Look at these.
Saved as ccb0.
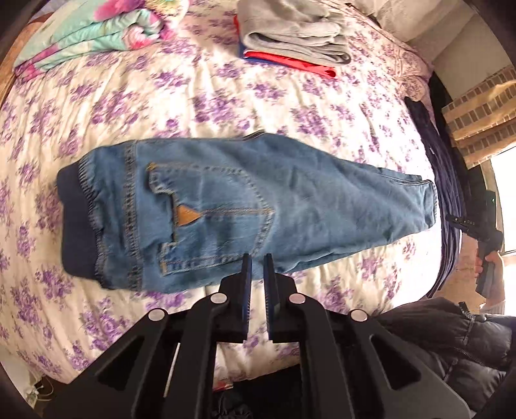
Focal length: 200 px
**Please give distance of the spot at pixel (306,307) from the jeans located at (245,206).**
The estimated distance from the jeans located at (245,206) to the spot at pixel (306,307) is 14.5 cm.

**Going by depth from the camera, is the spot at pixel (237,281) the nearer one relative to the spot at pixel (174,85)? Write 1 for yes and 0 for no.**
1

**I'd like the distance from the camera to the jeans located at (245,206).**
The estimated depth of the jeans located at (245,206) from the camera is 20.7 cm.

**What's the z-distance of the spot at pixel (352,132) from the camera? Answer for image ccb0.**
The camera is separated from the spot at pixel (352,132) by 32.3 cm.

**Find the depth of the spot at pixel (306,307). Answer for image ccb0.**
The range from the camera to the spot at pixel (306,307) is 7.2 cm.

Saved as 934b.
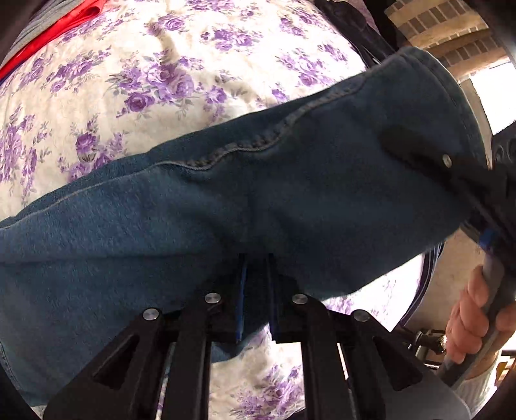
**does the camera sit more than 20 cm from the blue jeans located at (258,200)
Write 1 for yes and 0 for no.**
0

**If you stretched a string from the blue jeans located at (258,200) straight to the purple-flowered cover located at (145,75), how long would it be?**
The blue jeans located at (258,200) and the purple-flowered cover located at (145,75) sit about 13.3 cm from each other.

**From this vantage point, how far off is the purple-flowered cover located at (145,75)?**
In this image, the depth of the purple-flowered cover located at (145,75) is roughly 10.8 cm.

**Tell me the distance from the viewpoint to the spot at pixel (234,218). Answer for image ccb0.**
The camera depth at the spot at pixel (234,218) is 20.2 cm.

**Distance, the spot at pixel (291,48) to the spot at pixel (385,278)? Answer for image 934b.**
As the crow flies, the spot at pixel (291,48) to the spot at pixel (385,278) is 28.7 cm.

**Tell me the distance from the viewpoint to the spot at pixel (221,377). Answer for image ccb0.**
Looking through the camera, the spot at pixel (221,377) is about 17.9 cm away.

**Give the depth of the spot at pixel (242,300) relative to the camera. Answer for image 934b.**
The camera is separated from the spot at pixel (242,300) by 7.7 cm.

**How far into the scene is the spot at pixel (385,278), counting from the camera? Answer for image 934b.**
Along the camera's viewing axis, the spot at pixel (385,278) is 18.5 cm out.

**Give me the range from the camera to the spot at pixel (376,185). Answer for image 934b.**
Looking through the camera, the spot at pixel (376,185) is about 9.6 cm away.

